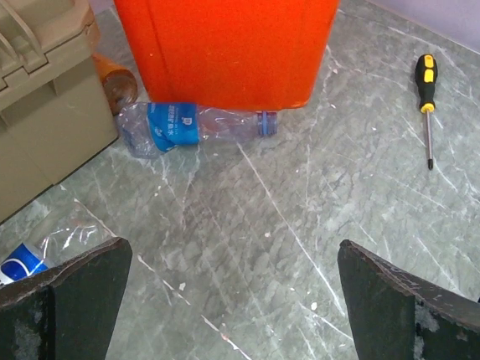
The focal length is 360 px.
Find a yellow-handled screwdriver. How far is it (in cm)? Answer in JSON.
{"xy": [427, 71], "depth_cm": 52.3}
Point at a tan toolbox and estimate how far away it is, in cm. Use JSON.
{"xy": [3, 120], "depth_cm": 32.8}
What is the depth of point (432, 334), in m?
0.074
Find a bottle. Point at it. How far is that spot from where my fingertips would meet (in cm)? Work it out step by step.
Where the fingertips would meet: pixel (233, 245), depth ≈ 14.9 cm
Bottle: pixel (158, 126), depth ≈ 43.9 cm
Forward = object depth − fingertip depth = 43.9 − 14.9 = 29.0 cm
Right of the fingertips ≈ -10.2 cm
Down from the fingertips ≈ -11.1 cm
Distance = √(forward² + right² + down²) = √(29.0² + (-10.2)² + (-11.1)²) = 32.7 cm
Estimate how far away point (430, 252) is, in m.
0.415
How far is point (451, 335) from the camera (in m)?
0.067
